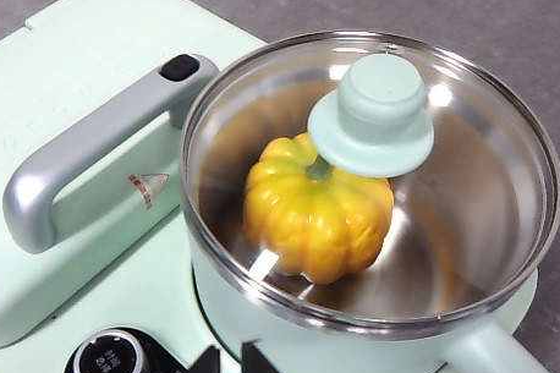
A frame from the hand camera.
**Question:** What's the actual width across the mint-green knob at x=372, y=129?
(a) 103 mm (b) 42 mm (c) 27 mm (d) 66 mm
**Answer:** (b)

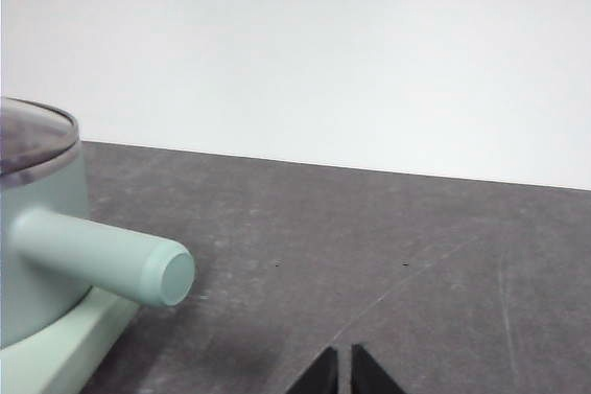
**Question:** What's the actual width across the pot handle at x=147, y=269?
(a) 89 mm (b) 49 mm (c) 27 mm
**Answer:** (c)

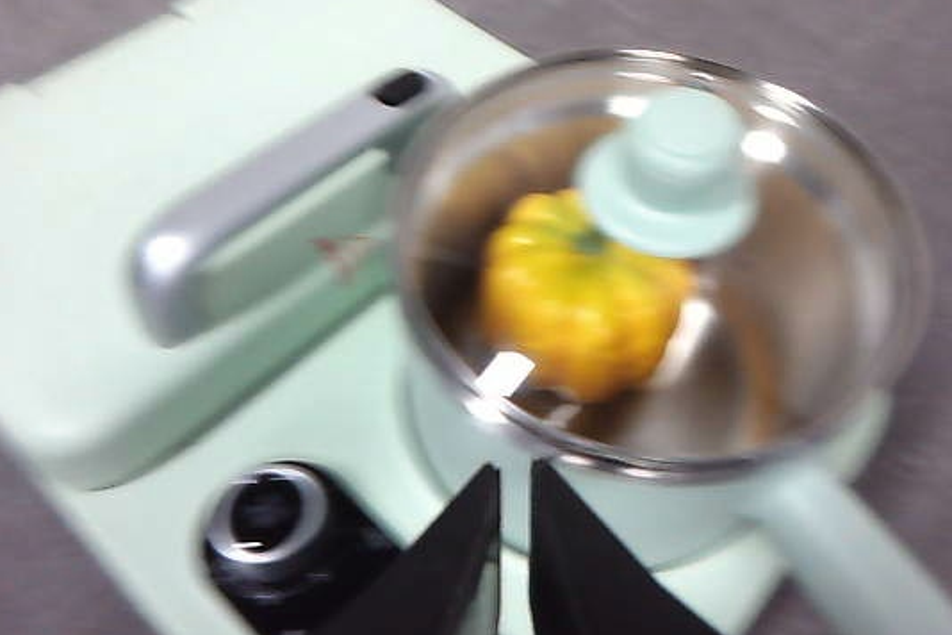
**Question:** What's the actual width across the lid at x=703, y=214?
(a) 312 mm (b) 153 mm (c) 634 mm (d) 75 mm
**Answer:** (b)

